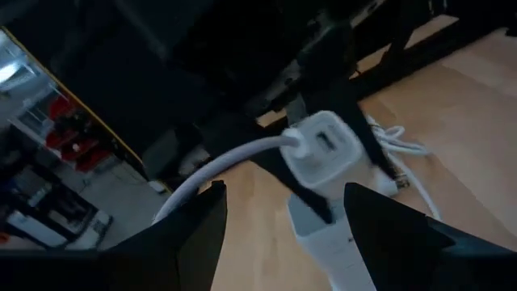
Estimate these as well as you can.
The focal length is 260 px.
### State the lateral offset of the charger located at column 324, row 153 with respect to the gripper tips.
2.2 centimetres right

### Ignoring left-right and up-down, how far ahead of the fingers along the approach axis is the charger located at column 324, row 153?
About 2.6 centimetres

